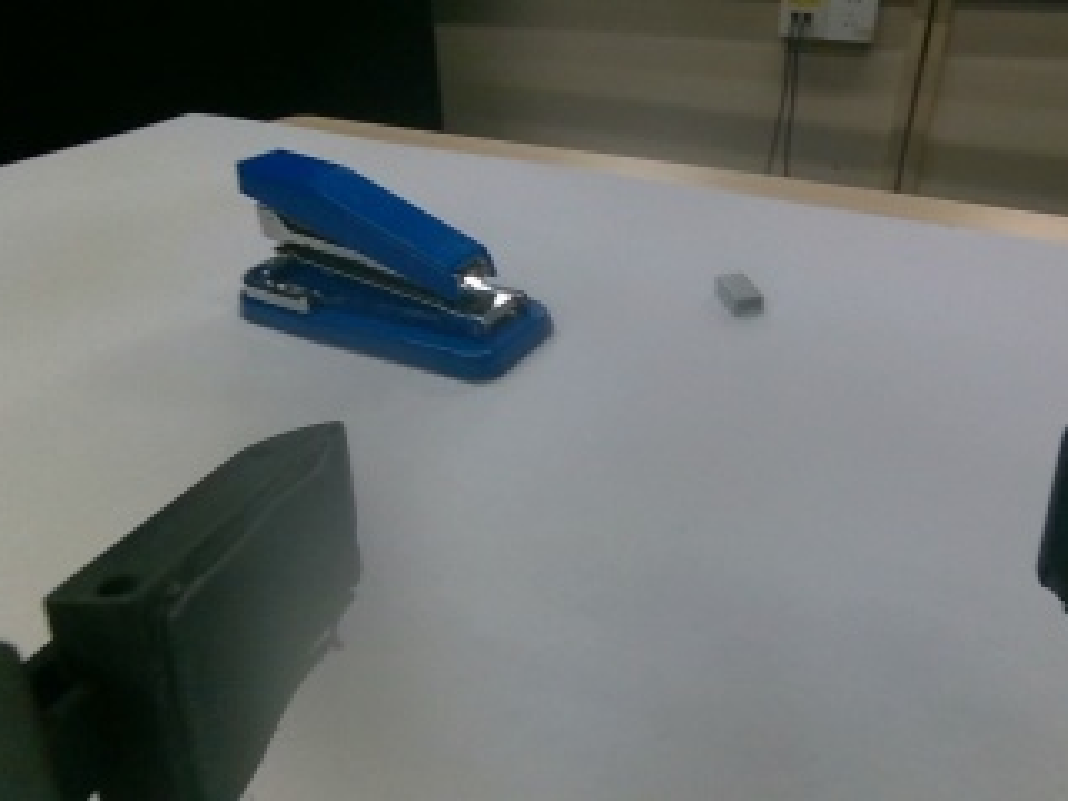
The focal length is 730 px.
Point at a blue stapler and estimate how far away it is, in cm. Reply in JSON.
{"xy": [372, 285], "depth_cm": 28.1}
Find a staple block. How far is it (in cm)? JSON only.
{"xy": [742, 295], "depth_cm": 29.8}
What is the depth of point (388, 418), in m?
0.245
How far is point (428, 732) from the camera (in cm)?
15.4
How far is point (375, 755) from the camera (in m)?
0.150
